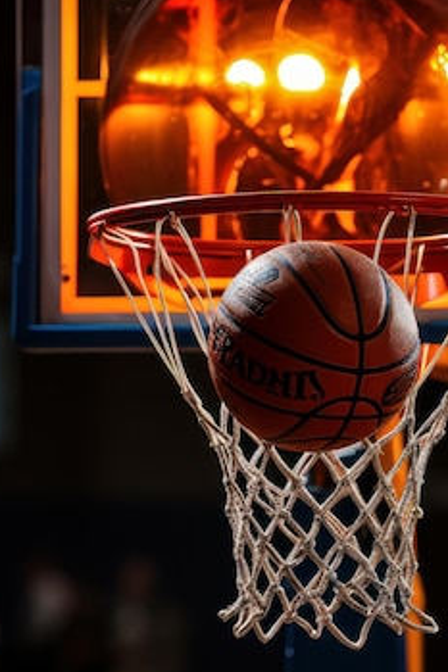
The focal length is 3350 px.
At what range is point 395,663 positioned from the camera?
8.27 metres

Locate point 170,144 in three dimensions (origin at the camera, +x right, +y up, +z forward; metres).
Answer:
(-0.11, 0.40, 6.97)

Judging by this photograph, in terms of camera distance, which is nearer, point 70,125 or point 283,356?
point 283,356

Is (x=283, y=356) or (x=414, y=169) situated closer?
(x=283, y=356)

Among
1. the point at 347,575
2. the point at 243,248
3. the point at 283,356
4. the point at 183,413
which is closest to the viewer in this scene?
the point at 283,356

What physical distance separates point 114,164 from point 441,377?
3.74 ft

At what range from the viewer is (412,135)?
681 centimetres

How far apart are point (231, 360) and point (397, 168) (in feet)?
3.96

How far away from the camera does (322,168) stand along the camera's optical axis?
22.4ft

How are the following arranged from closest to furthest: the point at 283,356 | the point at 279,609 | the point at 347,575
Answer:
the point at 283,356, the point at 347,575, the point at 279,609

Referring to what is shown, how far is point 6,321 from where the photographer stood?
28039 millimetres

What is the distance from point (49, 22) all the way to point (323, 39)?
24.7 inches

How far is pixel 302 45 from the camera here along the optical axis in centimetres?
696

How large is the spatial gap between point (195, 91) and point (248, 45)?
0.15m

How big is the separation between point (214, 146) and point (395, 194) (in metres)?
1.02

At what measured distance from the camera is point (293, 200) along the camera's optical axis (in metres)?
6.00

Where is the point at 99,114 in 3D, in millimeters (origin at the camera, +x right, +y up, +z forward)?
(-267, 474, 7146)

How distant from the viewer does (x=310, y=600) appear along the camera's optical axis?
6.12 metres

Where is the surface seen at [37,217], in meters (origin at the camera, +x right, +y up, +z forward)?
(-0.40, 0.25, 7.22)

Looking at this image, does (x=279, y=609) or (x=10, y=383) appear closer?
(x=279, y=609)

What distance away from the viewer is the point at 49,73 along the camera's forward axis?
7.17 m

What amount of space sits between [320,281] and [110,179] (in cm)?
147

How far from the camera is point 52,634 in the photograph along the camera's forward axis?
2403 cm
